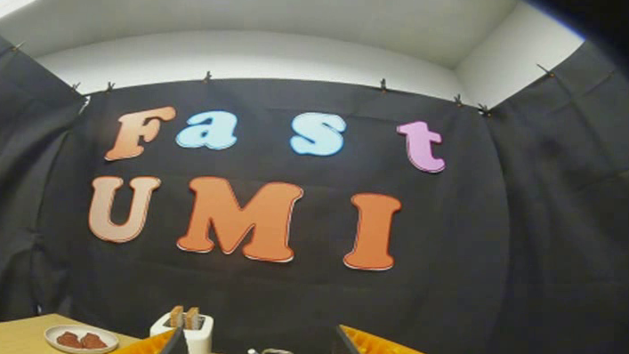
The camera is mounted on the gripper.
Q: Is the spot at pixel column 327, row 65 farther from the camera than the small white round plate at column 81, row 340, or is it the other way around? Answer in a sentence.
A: It would be the spot at pixel column 327, row 65.
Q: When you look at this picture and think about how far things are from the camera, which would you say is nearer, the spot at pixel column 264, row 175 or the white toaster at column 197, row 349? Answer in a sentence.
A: It looks like the white toaster at column 197, row 349 is nearer.
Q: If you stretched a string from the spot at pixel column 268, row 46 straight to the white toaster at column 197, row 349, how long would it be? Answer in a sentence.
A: I'd say 196.5 centimetres.
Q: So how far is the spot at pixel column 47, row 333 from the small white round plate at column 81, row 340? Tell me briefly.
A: Straight line: 11.0 centimetres.
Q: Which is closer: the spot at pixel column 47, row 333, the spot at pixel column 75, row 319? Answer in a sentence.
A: Pretty sure it's the spot at pixel column 47, row 333.
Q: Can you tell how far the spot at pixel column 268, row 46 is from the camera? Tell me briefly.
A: Close to 180.0 centimetres.
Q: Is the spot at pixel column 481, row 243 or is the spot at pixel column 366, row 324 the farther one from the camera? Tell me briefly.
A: the spot at pixel column 481, row 243
